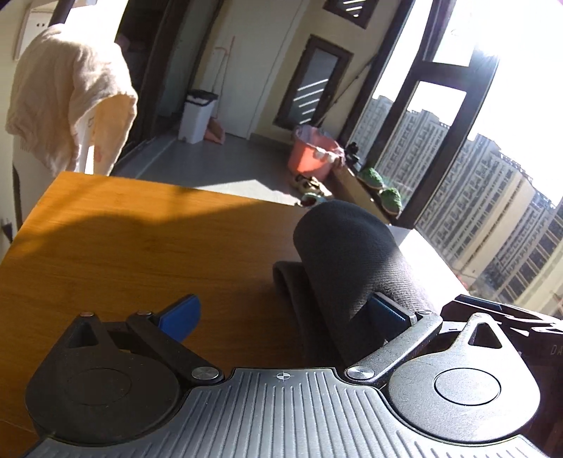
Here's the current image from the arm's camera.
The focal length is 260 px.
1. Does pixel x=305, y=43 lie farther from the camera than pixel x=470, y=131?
yes
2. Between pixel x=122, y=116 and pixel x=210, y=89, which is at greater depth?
pixel x=210, y=89
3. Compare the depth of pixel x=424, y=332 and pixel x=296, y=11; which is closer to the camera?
pixel x=424, y=332
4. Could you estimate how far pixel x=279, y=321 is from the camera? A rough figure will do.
0.20m
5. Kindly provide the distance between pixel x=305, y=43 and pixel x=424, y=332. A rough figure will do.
2.56m
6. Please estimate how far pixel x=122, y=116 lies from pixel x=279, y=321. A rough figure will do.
0.33m
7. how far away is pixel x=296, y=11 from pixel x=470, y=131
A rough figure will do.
1.79m
